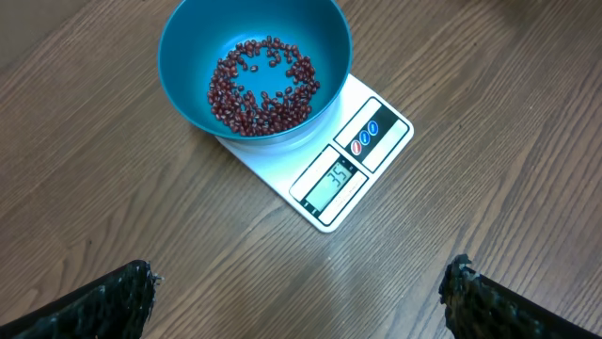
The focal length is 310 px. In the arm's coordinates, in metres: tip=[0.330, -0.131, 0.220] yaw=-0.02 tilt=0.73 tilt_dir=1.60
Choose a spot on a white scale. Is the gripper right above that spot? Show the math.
White scale: pixel (323, 168)
Spot straight below the gripper: (310, 263)
Gap right in the picture: about 0.013 m
Gap up in the picture: about 0.095 m
Picture right, in the arm's axes = (cos(yaw), sin(yaw)) = (cos(-0.02), sin(-0.02)) = (1.000, -0.020)
Picture up, in the arm's axes = (-sin(yaw), cos(yaw)) = (0.020, 1.000)
Move = gap right * picture right + gap up * picture up = 0.013 * (1.000, -0.020) + 0.095 * (0.020, 1.000) = (0.015, 0.095) m
New position = tip + move = (0.330, -0.131) + (0.015, 0.095) = (0.345, -0.036) m
Length of the move = sqrt(0.015^2 + 0.095^2) = 0.096 m
Lined up (within 0.02 m)? 0.096 >= 0.02, so no
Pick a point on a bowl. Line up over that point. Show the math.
Bowl: pixel (210, 24)
Spot straight below the gripper: (310, 263)
Gap right in the picture: about -0.099 m
Gap up in the picture: about 0.227 m
Picture right, in the arm's axes = (cos(yaw), sin(yaw)) = (cos(-0.02), sin(-0.02)) = (1.000, -0.020)
Picture up, in the arm's axes = (-sin(yaw), cos(yaw)) = (0.020, 1.000)
Move = gap right * picture right + gap up * picture up = -0.099 * (1.000, -0.020) + 0.227 * (0.020, 1.000) = (-0.094, 0.229) m
New position = tip + move = (0.330, -0.131) + (-0.094, 0.229) = (0.236, 0.098) m
Length of the move = sqrt((-0.094)^2 + 0.229^2) = 0.248 m
Lined up before moving (within 0.02 m)? 0.248 >= 0.02, so no
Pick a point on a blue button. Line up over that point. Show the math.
Blue button: pixel (372, 126)
Spot straight below the gripper: (310, 263)
Gap right in the picture: about 0.067 m
Gap up in the picture: about 0.140 m
Picture right, in the arm's axes = (cos(yaw), sin(yaw)) = (cos(-0.02), sin(-0.02)) = (1.000, -0.020)
Picture up, in the arm's axes = (-sin(yaw), cos(yaw)) = (0.020, 1.000)
Move = gap right * picture right + gap up * picture up = 0.067 * (1.000, -0.020) + 0.140 * (0.020, 1.000) = (0.070, 0.139) m
New position = tip + move = (0.330, -0.131) + (0.070, 0.139) = (0.400, 0.008) m
Length of the move = sqrt(0.070^2 + 0.139^2) = 0.156 m
Lined up before moving (within 0.02 m)? 0.156 >= 0.02, so no
